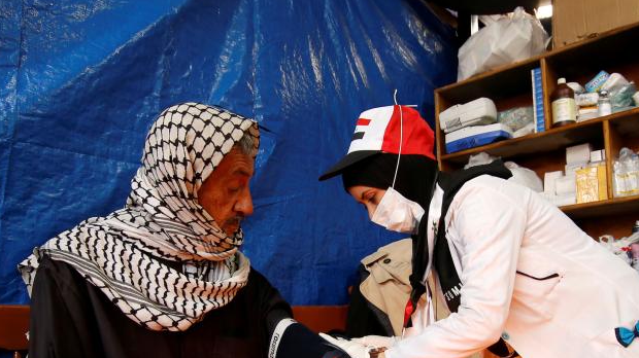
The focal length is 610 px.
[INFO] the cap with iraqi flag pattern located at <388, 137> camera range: 99.6 cm
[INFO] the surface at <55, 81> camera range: 90.0 cm
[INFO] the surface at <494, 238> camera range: 84.0 cm
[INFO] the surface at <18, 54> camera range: 86.7 cm
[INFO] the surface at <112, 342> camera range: 72.6 cm
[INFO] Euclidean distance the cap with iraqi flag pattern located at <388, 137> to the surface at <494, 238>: 27.2 cm
